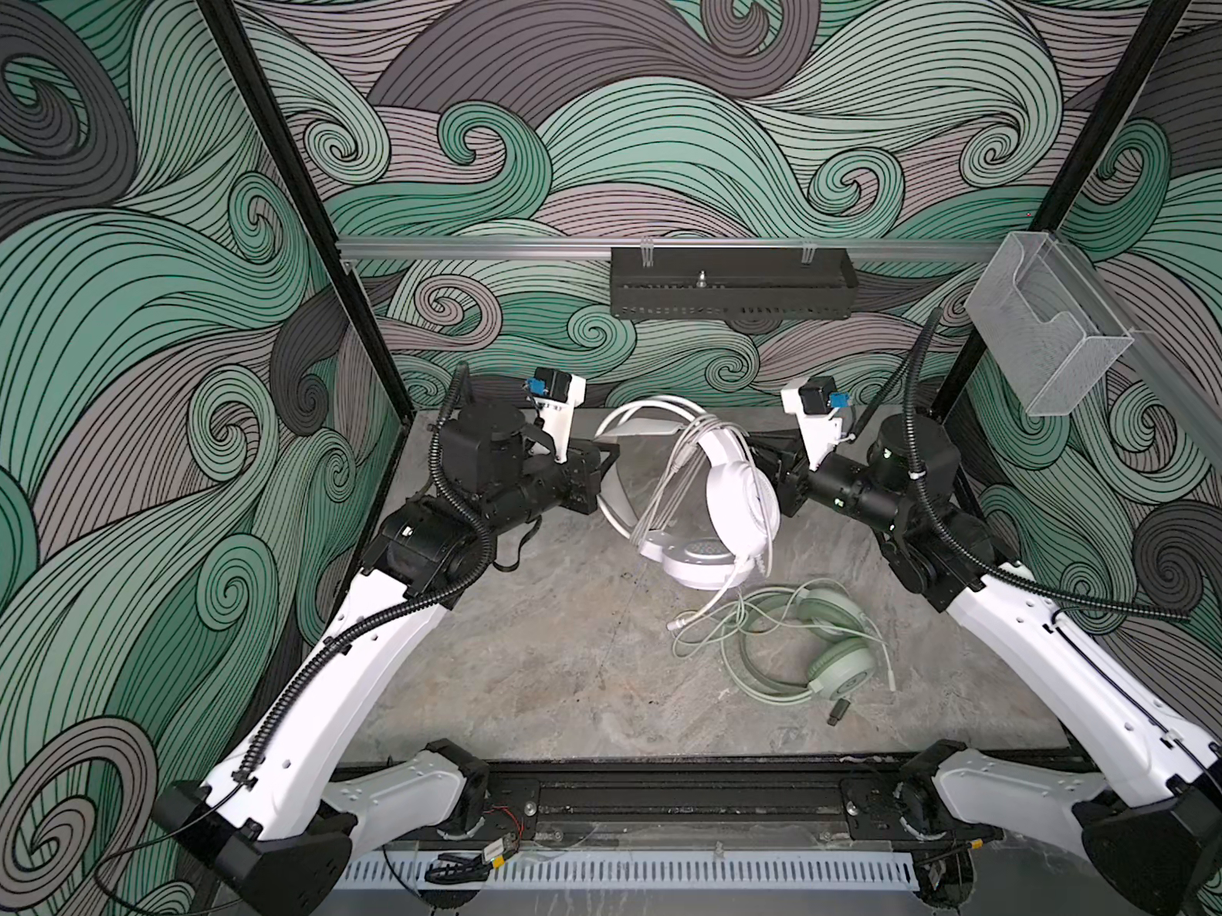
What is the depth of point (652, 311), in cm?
106.9
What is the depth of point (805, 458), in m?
0.582
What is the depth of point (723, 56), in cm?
78.3
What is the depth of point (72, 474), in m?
0.549
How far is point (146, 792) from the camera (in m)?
0.626
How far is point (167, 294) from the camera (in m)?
0.662
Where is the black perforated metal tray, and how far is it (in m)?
(741, 287), 0.977 m
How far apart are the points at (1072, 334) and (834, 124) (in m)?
0.455
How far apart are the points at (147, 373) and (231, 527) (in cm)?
23.0
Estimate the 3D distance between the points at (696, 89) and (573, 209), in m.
0.267
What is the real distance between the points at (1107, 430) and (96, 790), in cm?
133.6
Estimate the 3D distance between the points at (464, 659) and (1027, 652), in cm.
75.9
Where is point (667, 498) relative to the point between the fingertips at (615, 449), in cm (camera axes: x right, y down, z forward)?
5.9, 5.2, -7.8
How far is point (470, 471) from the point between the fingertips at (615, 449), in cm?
23.0
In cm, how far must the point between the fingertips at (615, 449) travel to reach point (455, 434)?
23.8
